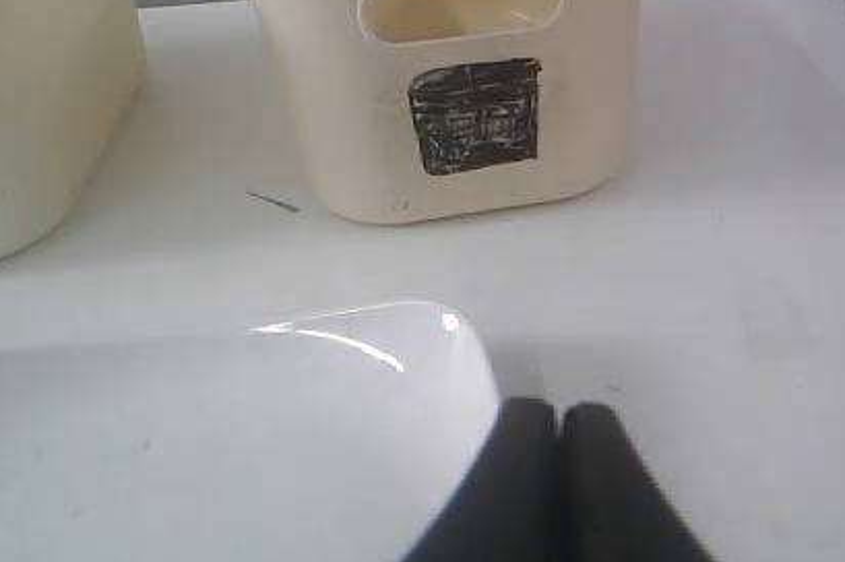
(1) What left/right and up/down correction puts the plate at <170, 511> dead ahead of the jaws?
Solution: left 12 cm / down 14 cm
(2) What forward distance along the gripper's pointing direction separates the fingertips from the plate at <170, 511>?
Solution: 17 cm
